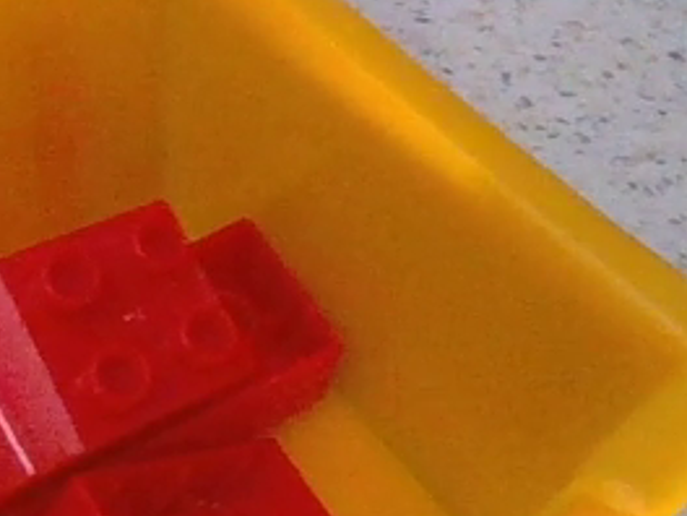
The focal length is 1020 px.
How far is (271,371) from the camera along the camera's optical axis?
171mm

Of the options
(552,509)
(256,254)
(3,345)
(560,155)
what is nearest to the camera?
(552,509)

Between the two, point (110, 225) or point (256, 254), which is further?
point (256, 254)

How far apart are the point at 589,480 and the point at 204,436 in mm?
72

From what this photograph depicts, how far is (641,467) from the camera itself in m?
0.11

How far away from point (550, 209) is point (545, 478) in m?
0.05

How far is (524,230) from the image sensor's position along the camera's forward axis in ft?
0.43

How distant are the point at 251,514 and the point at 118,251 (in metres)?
0.05

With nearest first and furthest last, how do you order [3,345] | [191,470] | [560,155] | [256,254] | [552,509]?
[552,509] → [3,345] → [191,470] → [256,254] → [560,155]

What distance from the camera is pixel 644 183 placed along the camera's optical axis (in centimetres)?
24.3

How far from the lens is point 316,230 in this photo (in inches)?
6.66

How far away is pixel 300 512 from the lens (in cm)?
17.1

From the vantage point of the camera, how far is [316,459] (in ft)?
0.62

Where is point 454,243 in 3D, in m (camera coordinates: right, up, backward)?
(0.014, 0.002, -0.143)

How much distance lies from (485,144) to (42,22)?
2.78 inches

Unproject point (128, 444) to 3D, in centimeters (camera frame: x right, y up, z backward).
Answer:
(-3.2, -2.8, -15.0)

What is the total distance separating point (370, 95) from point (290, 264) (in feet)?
0.16

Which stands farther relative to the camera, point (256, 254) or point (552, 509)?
point (256, 254)

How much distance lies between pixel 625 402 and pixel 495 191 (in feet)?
0.10

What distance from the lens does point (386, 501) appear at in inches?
7.33

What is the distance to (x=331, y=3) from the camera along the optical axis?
0.15 metres

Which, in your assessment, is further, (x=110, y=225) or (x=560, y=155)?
(x=560, y=155)

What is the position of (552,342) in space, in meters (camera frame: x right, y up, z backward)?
(0.026, -0.011, -0.138)
